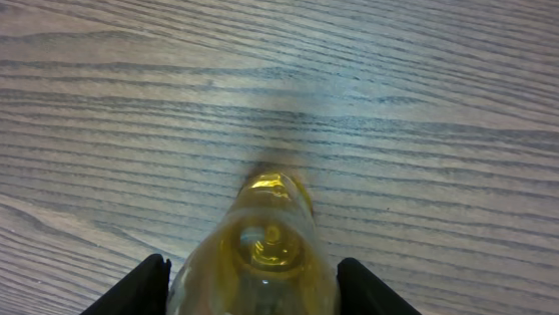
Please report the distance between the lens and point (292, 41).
Looks like 190 millimeters.
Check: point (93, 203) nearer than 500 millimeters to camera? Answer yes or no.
yes
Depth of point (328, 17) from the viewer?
About 189 millimeters from the camera.
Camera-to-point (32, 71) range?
Around 193 millimeters.
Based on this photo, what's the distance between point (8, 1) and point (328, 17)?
I get 198 millimeters.
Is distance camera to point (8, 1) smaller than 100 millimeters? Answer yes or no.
no
